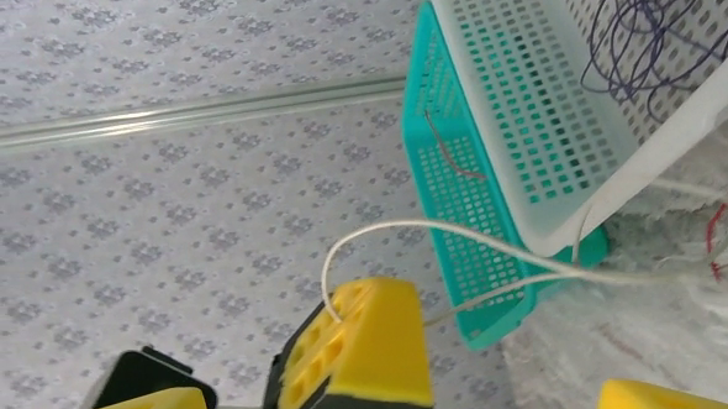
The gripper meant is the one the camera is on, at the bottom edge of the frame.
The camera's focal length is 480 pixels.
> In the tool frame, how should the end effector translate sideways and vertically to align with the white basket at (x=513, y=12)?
right by 4.4 in / up by 2.3 in
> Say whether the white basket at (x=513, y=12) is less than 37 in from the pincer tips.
yes
